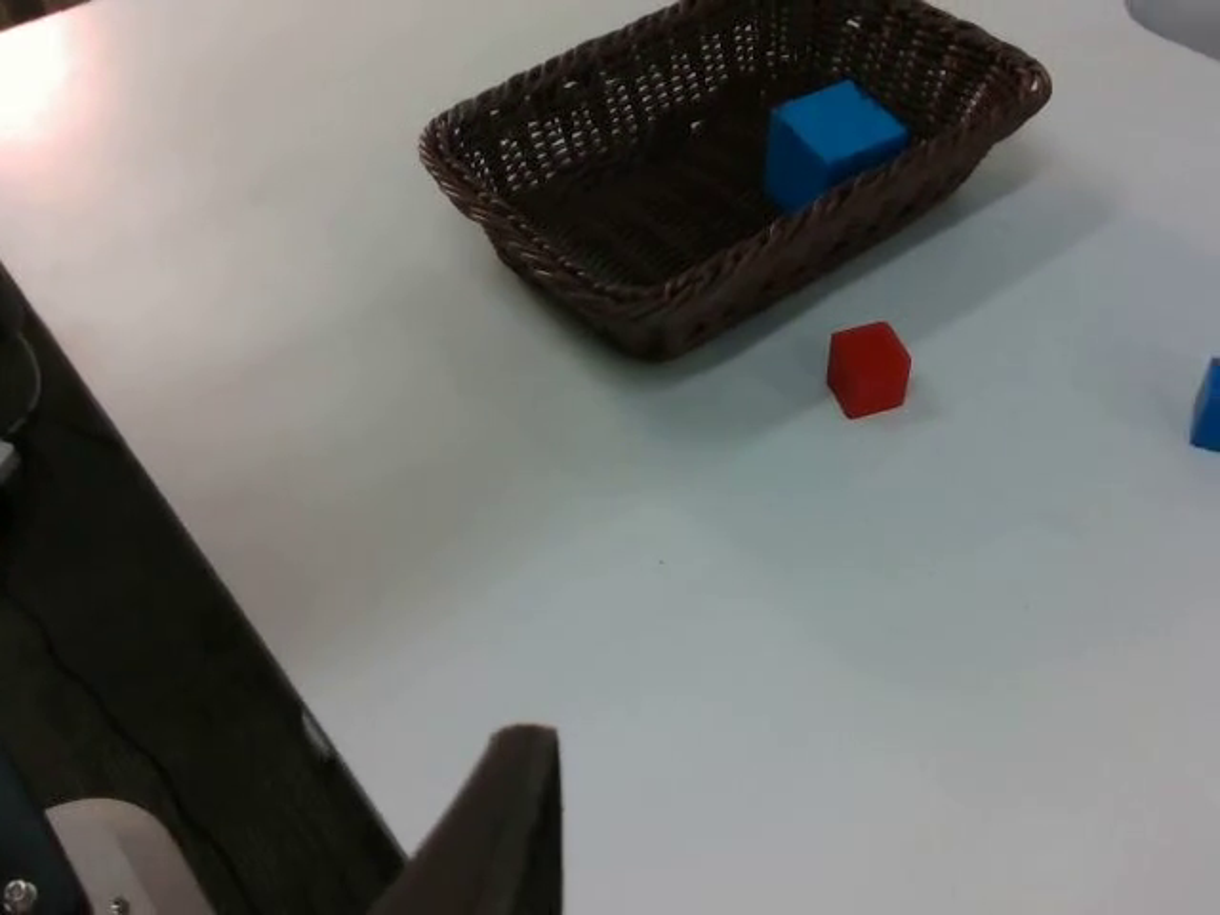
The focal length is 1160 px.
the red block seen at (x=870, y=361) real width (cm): 3.9
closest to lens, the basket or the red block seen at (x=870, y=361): red block
